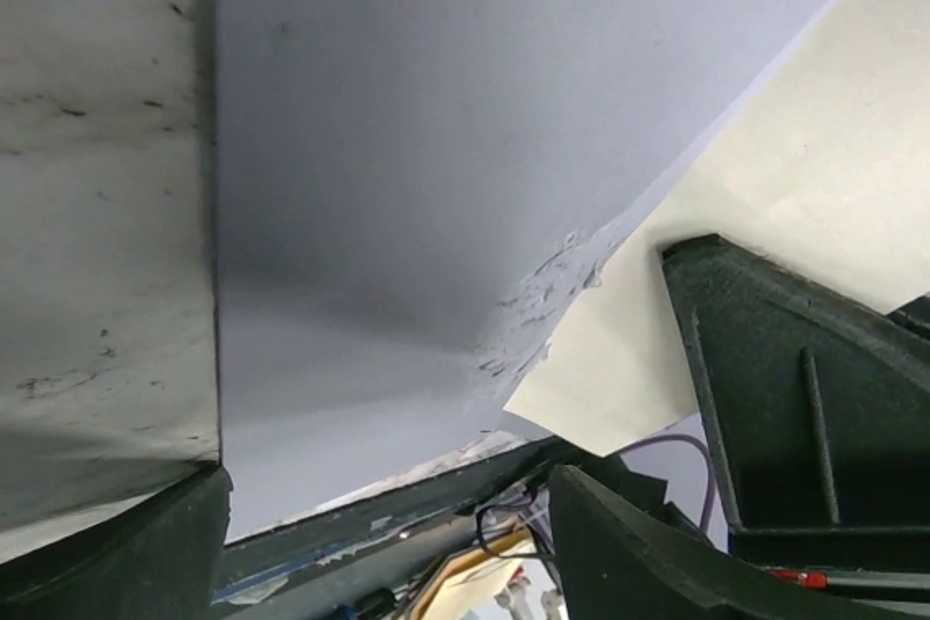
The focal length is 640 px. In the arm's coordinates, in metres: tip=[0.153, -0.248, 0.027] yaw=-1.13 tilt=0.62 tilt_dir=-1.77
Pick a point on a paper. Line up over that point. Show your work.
Paper: pixel (816, 181)
Going straight down, the gripper lands at: (347, 409)
Offset right in the image ≈ 0.093 m
Offset up in the image ≈ 0.049 m
Image right, in the arm's axes = (cos(yaw), sin(yaw)) = (cos(-1.13), sin(-1.13)) = (0.427, -0.904)
Image up, in the arm's axes = (-sin(yaw), cos(yaw)) = (0.904, 0.427)
Move = offset right × image right + offset up × image up = 0.093 × (0.427, -0.904) + 0.049 × (0.904, 0.427) = (0.084, -0.063) m
Goal = tip + move = (0.153, -0.248) + (0.084, -0.063) = (0.237, -0.311) m
Length of the move = √(0.084² + (-0.063)²) = 0.105 m
Already lined up (within 0.02 m)? 0.105 ≥ 0.02, so no
